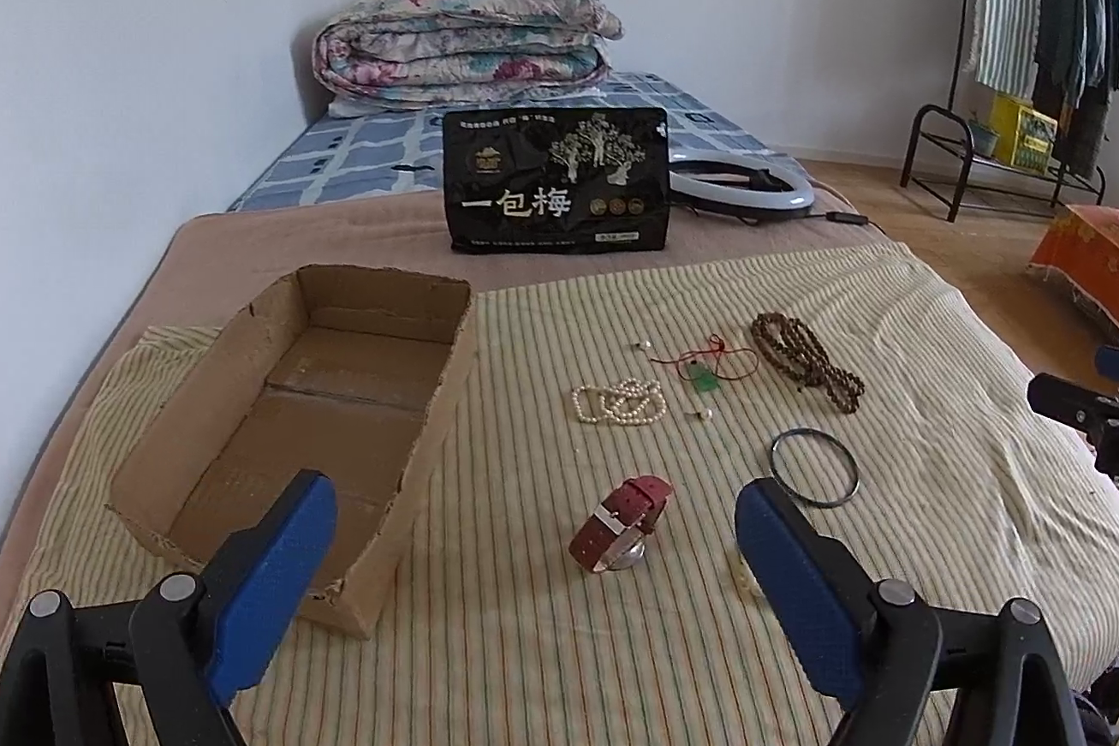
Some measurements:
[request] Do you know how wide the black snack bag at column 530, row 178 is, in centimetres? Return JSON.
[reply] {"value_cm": 15.0}
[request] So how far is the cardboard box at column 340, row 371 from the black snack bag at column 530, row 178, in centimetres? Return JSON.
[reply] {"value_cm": 27.5}
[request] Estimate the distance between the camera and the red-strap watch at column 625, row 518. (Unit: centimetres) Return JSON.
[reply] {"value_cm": 24.2}
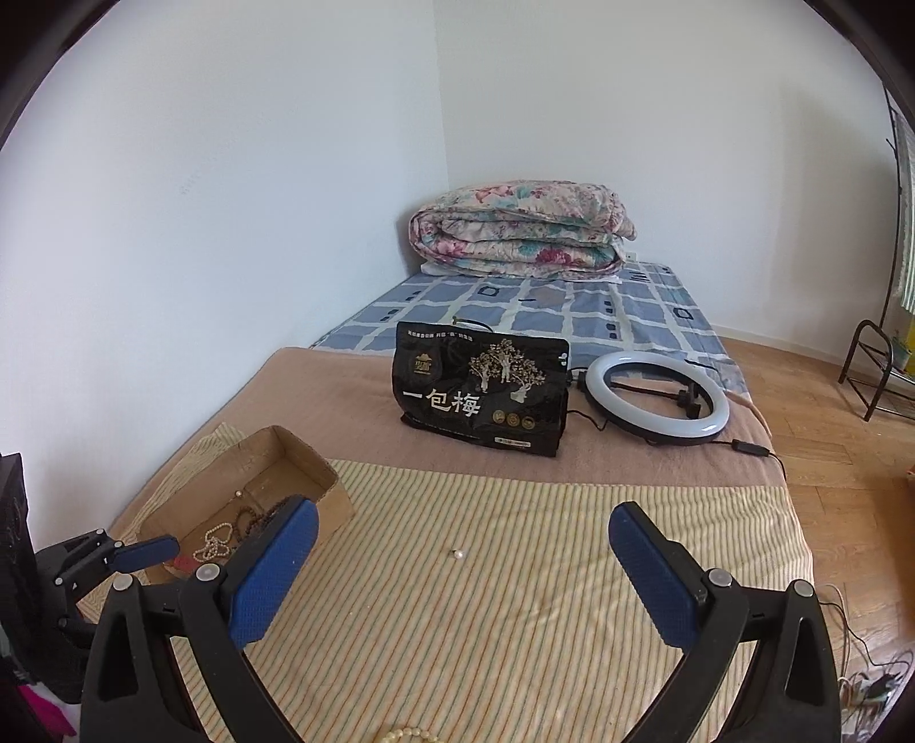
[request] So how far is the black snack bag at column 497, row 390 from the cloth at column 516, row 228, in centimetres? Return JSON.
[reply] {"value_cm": 81.0}
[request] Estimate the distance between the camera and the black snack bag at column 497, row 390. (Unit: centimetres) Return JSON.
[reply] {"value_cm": 43.7}
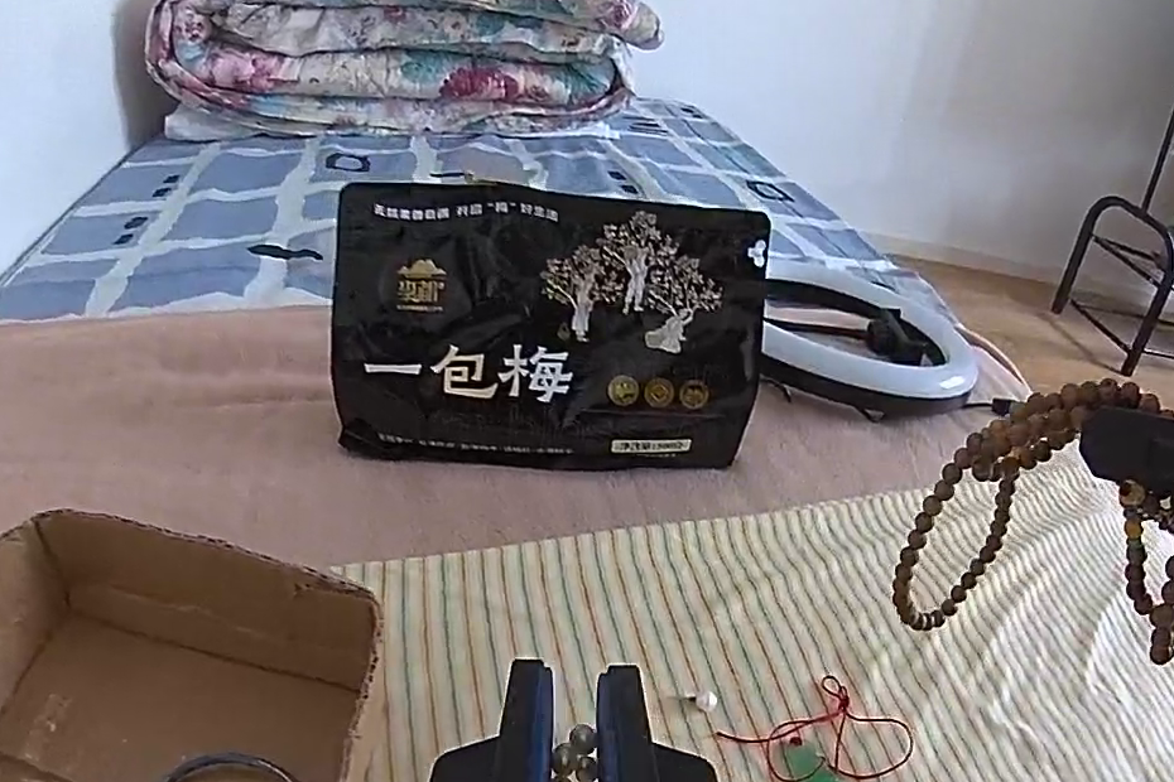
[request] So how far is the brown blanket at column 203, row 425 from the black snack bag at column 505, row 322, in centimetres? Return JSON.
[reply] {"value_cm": 19.5}
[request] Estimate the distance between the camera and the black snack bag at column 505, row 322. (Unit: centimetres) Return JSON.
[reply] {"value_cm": 40.9}
